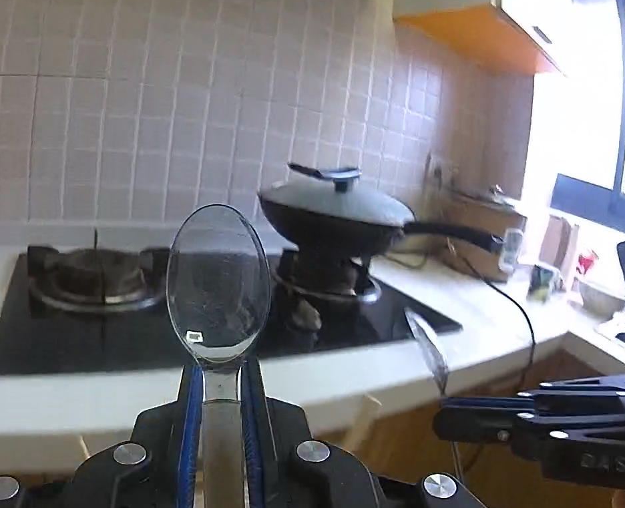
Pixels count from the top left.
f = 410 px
The z-distance from the camera to the spot at (328, 336) is 22.2 inches.
The z-distance from the camera to the spot at (455, 366) is 21.9 inches.
The z-distance from the camera to the spot at (179, 505) is 2.5 inches.
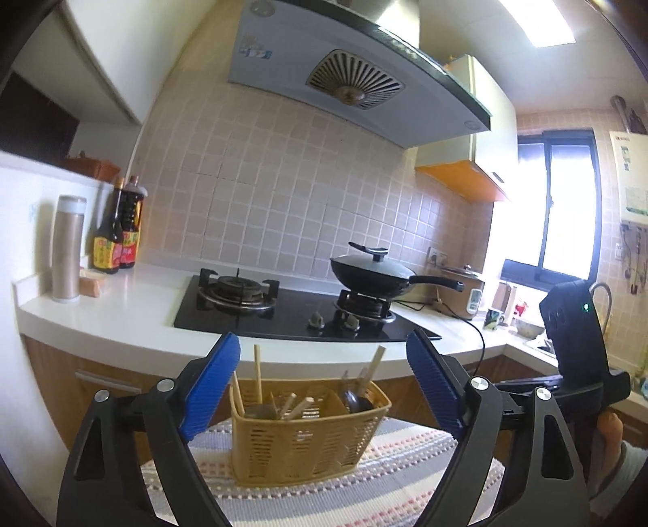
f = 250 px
The z-distance from the camera to the spot at (514, 168) is 39.6 inches.
The z-distance from the camera to the spot at (434, 235) is 50.4 inches.
The z-distance from the camera to the spot at (171, 283) is 24.3 inches.
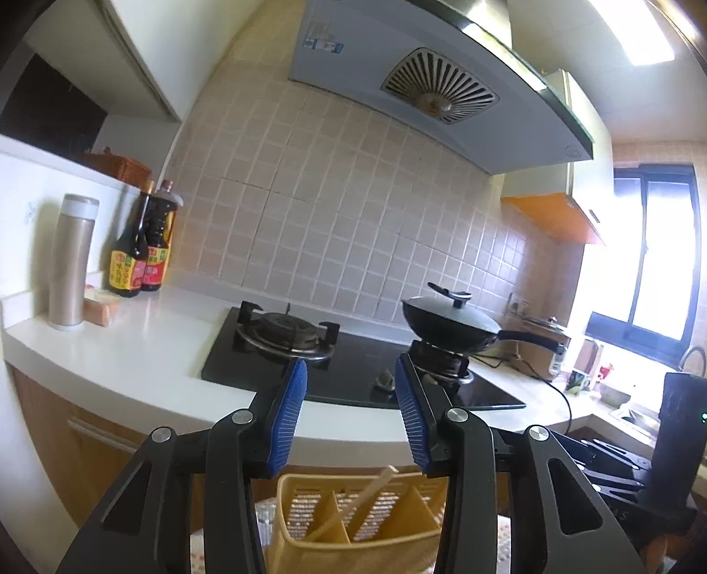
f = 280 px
The z-distance from the camera to the spot at (272, 128) is 29.4 inches.
The z-distance from the camera to the spot at (310, 110) is 30.3 inches.
The z-distance from the camera to the spot at (353, 481) is 7.8 inches.
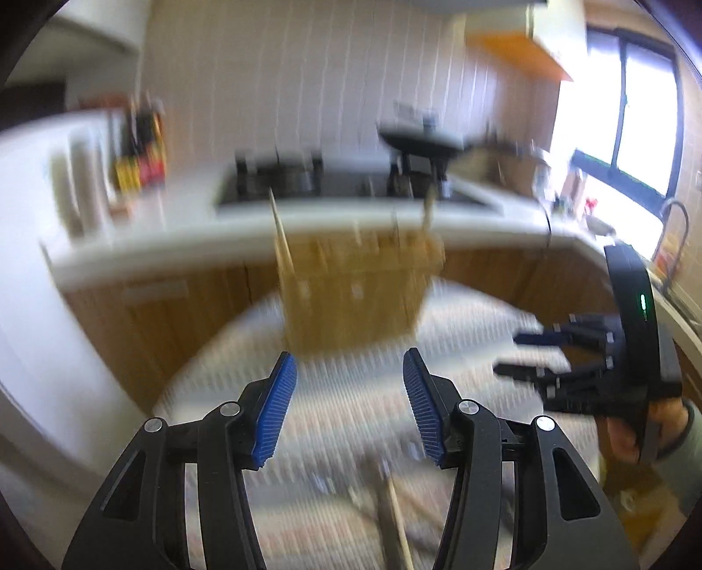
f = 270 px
The z-distance from the camera to the spot at (558, 347) is 7.9 inches.
The z-distance from the camera to the spot at (564, 154) is 39.4 inches.
The z-distance from the camera to the spot at (441, 363) is 13.6 inches.
